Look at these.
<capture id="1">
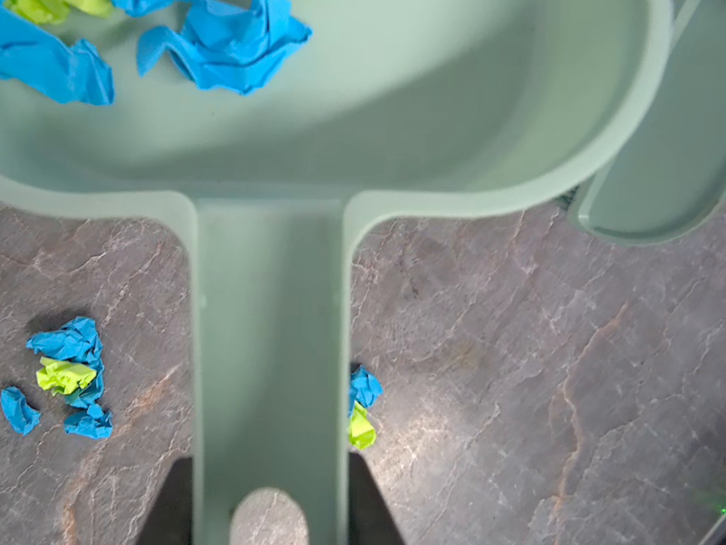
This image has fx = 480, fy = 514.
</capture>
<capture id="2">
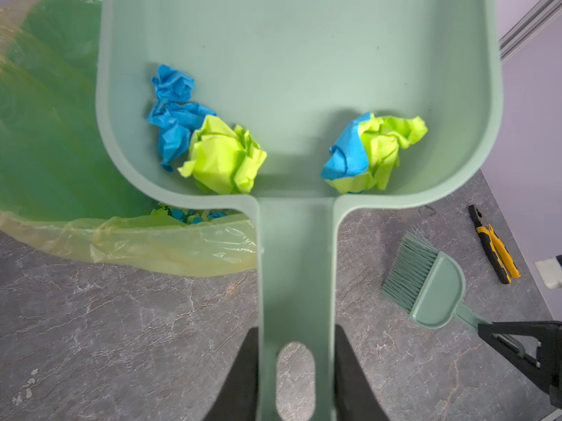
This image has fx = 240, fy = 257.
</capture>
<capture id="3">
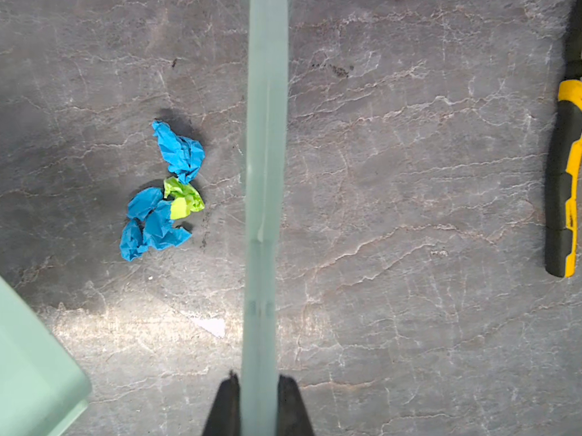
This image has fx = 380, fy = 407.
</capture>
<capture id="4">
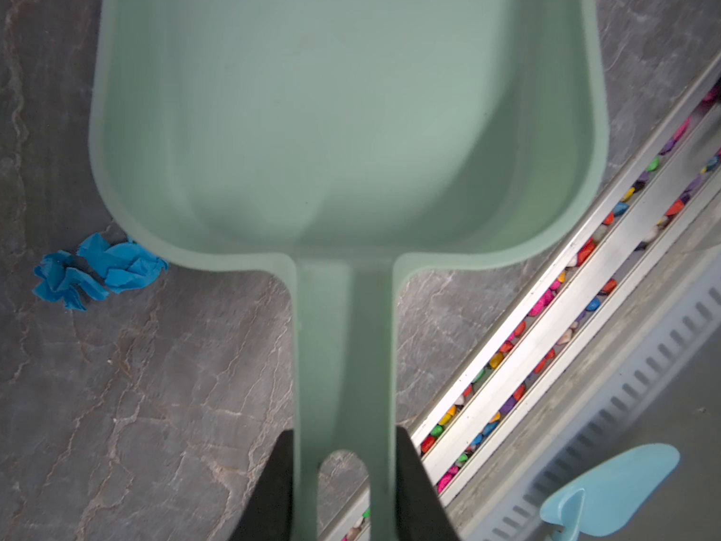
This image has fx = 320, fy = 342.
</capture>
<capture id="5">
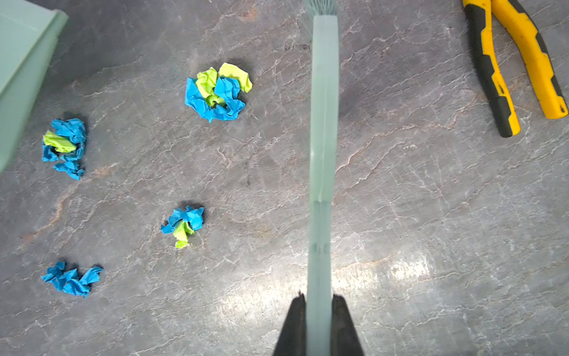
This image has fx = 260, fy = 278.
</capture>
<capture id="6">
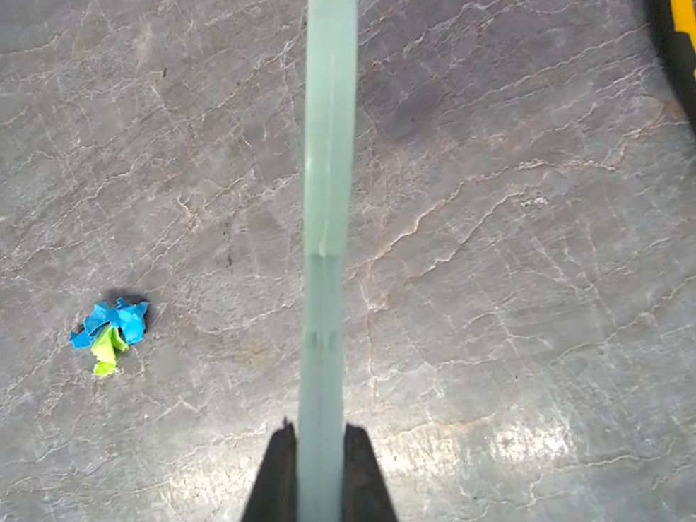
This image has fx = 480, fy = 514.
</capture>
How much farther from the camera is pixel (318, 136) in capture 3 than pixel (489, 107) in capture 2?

176 mm

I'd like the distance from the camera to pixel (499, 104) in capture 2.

approx. 78 mm

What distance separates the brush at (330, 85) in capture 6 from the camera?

approx. 87 mm

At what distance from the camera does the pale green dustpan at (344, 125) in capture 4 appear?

approx. 113 mm

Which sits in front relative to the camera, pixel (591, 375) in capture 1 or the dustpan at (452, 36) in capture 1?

the dustpan at (452, 36) in capture 1

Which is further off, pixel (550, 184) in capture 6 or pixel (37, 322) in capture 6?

pixel (37, 322) in capture 6

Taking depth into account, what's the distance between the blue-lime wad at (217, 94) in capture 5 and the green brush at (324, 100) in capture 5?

approx. 204 mm

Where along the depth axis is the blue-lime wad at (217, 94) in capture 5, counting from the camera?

approx. 269 mm

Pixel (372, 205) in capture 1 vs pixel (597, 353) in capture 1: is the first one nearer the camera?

yes

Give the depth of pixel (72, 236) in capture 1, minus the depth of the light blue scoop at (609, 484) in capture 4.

37 mm

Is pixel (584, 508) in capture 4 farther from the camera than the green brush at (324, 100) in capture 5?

yes

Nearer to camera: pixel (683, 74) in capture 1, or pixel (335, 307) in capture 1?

pixel (335, 307) in capture 1

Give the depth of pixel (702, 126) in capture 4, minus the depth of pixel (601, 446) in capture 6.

-56 mm

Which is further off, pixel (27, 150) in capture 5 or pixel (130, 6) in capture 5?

pixel (27, 150) in capture 5

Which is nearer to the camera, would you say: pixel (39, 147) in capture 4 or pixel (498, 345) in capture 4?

pixel (39, 147) in capture 4

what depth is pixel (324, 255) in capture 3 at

approx. 273 mm

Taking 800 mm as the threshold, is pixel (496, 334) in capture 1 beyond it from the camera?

no

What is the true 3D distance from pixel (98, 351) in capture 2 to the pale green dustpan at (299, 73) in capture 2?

approx. 420 mm

